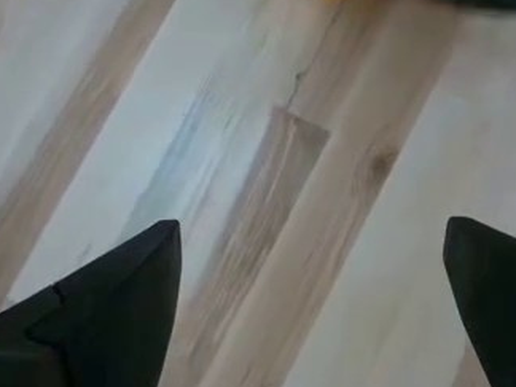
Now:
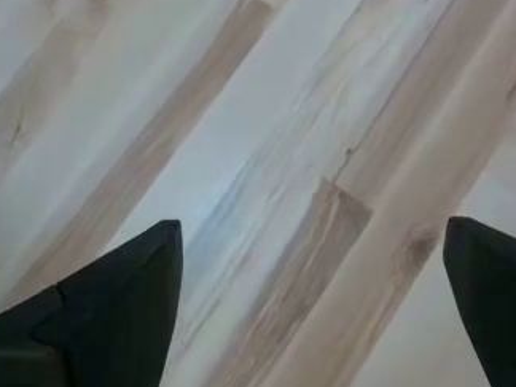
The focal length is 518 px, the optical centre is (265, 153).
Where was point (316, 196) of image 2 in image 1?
[270, 124]
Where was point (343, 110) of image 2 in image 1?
[290, 33]
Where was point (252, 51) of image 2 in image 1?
out of view
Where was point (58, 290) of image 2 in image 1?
on the gripper
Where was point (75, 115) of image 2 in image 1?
[9, 68]
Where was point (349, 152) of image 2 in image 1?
[300, 75]
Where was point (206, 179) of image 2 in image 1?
[156, 119]
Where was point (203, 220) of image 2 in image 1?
[158, 162]
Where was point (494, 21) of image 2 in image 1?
out of view
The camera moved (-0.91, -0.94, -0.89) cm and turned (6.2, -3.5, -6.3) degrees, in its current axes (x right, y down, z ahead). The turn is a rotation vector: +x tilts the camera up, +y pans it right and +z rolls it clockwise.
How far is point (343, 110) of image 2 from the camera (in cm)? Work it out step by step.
Same point in image 1: (290, 33)
Lens distortion: small
Without the rotation = (290, 33) rotated by (-6.2, 3.5, 6.3) degrees = (331, 95)
Shift in y = 95 - 110 = -15 px
Pixels from centre = 95 - 153 = -58 px
Depth = (focal length · move down - pixels from centre · move ahead) / shift = (518 · (-0.94) - (-58) · (-0.89)) / (-15) = (-486.92 - 51.62) / (-15) = -538.54 / (-15) = 35.9 cm
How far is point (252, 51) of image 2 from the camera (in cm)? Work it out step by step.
Same point in image 1: out of view, so can't triangulate
Depth ≈ 36.3 cm
